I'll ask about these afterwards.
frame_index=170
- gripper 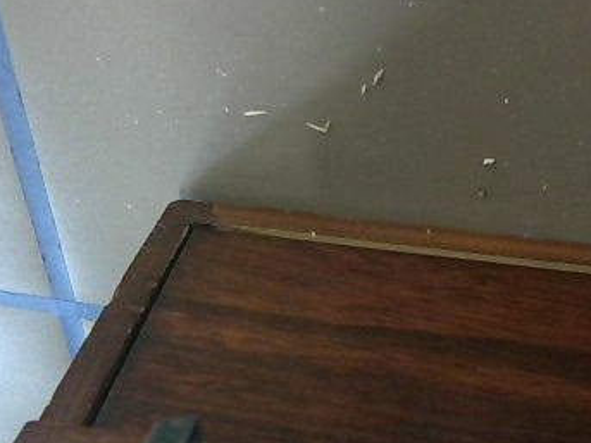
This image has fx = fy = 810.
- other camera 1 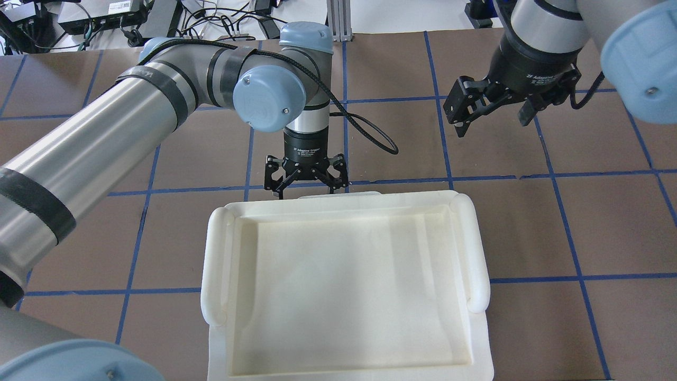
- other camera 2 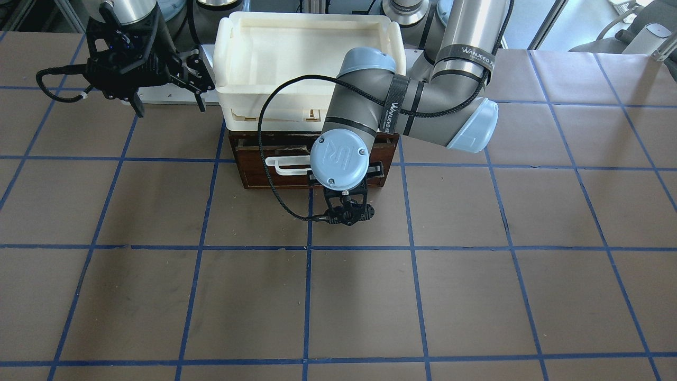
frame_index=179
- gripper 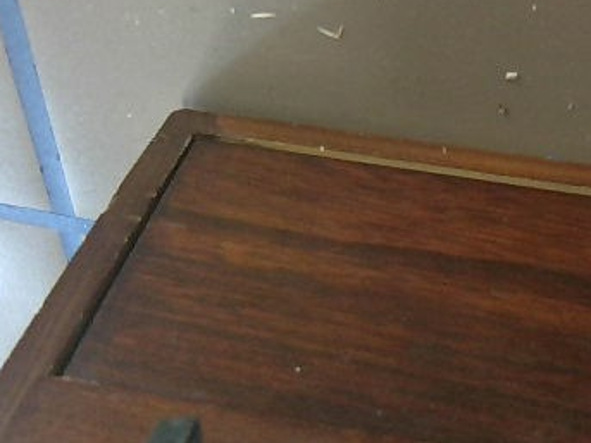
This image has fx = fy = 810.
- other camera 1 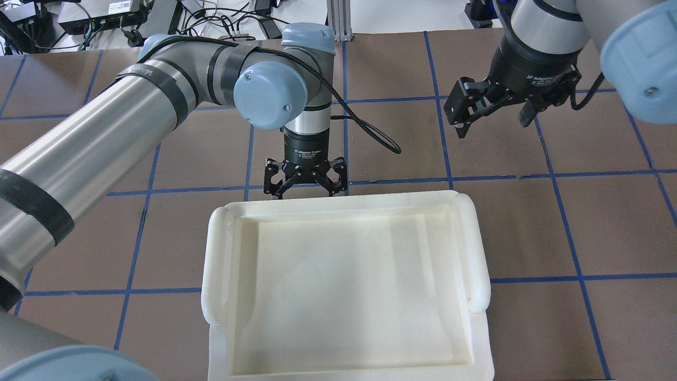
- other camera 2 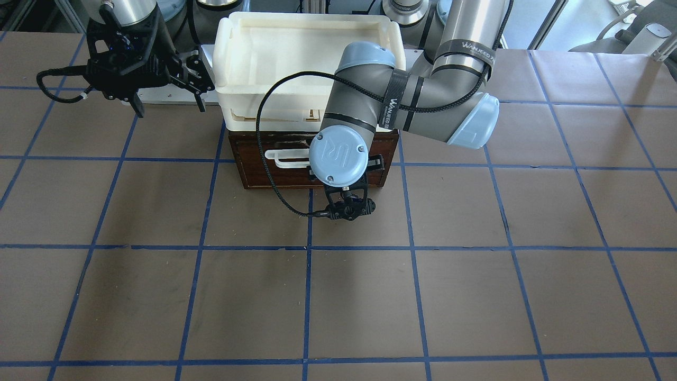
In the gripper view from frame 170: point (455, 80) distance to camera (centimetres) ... 24.5
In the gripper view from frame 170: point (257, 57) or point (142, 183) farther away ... point (142, 183)
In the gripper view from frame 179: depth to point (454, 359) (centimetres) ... 20.1
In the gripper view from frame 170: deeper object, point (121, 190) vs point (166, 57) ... point (121, 190)
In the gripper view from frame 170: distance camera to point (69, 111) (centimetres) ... 28.9
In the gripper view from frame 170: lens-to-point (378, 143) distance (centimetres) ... 26.6
